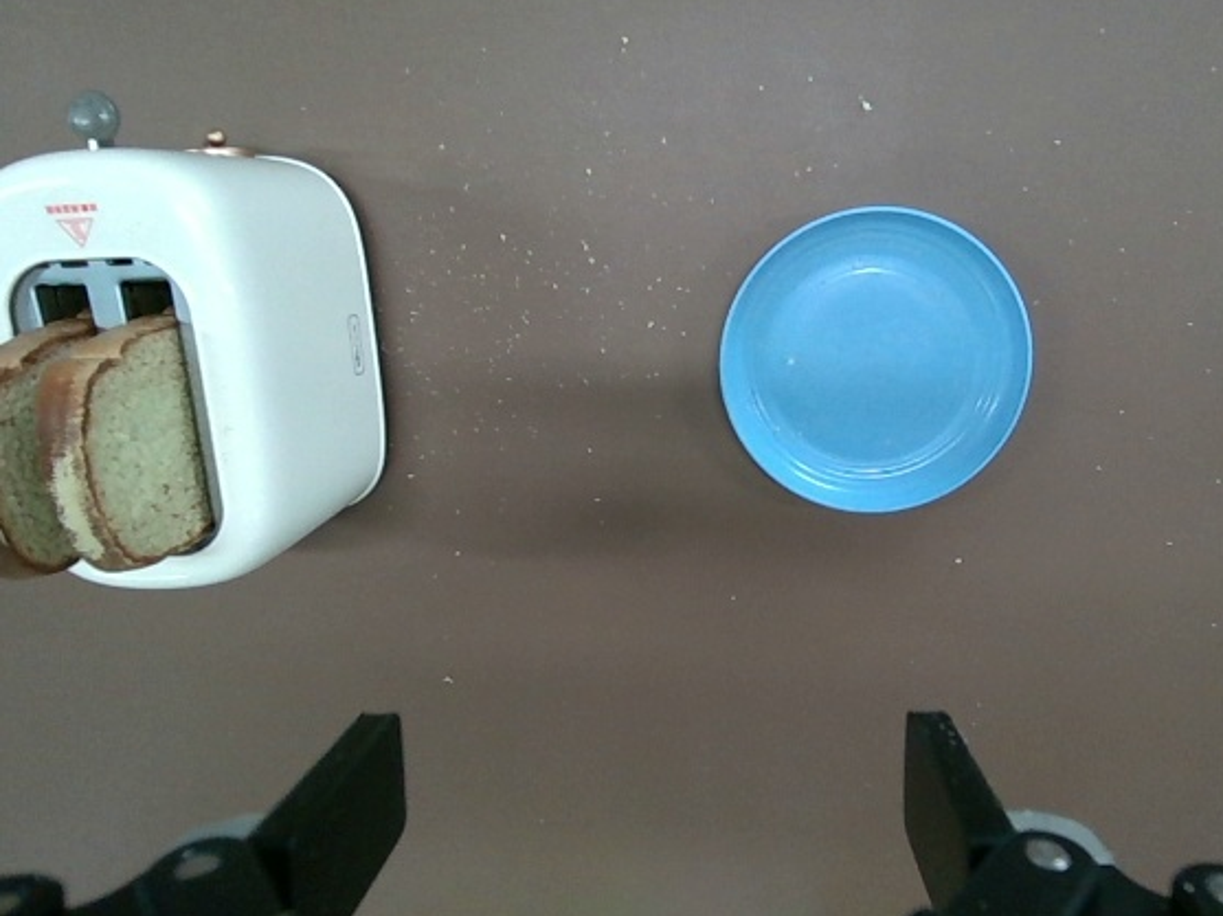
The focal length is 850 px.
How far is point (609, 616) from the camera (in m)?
0.611
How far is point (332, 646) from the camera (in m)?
0.621
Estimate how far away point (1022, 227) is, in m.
0.545
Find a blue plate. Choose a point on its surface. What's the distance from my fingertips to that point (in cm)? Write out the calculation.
Where the fingertips would meet: at (656, 729), depth ≈ 16.4 cm
Blue plate: at (874, 337), depth ≈ 55.5 cm
Forward = object depth − fingertip depth = 55.5 − 16.4 = 39.1 cm
Right of the fingertips ≈ 11.8 cm
Down from the fingertips ≈ -10.8 cm
Straight-line distance = √(forward² + right² + down²) = √(39.1² + 11.8² + (-10.8)²) = 42.2 cm
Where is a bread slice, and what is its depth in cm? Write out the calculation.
Location: (119, 436)
Edges: (99, 335), (145, 565)
Apparent size = √((145 − 99)² + (565 − 335)²) = 235 px
Real size ≈ 10.5 cm
Depth = focal length × real size / apparent size = 850 × 10.5 / 235 = 38.0 cm
